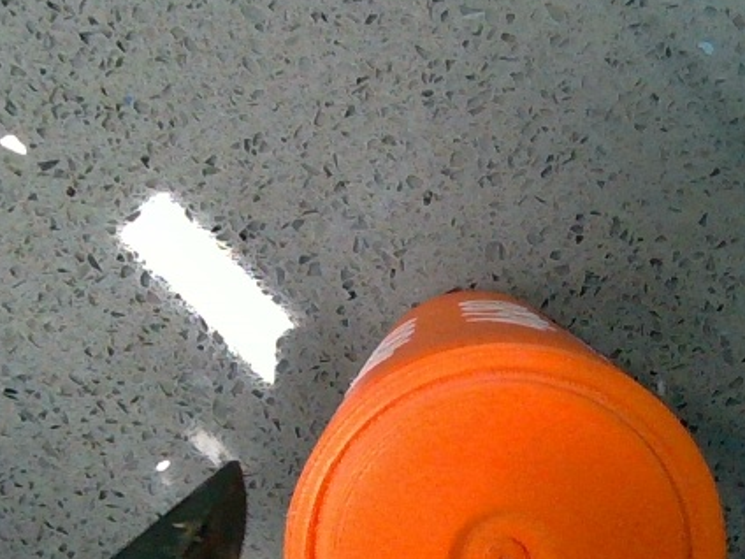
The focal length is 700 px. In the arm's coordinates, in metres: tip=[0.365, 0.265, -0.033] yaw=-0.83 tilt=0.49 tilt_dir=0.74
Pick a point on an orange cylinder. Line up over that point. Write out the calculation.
Orange cylinder: pixel (506, 551)
Going straight down, the gripper lands at: (491, 480)
Gap right in the image ≈ -0.001 m
Gap up in the image ≈ 0.000 m
Image right, in the arm's axes = (cos(yaw), sin(yaw)) = (cos(-0.83), sin(-0.83)) = (0.675, -0.738)
Image up, in the arm's axes = (-sin(yaw), cos(yaw)) = (0.738, 0.675)
Move = gap right * image right + gap up * image up = -0.001 * (0.675, -0.738) + 0.000 * (0.738, 0.675) = (-0.001, 0.001) m
Target = tip + move = (0.365, 0.265) + (-0.001, 0.001) = (0.364, 0.266) m
Length of the move = sqrt((-0.001)^2 + 0.001^2) = 0.001 m
Lined up to begin with (within 0.02 m)? 0.001 < 0.02, so yes
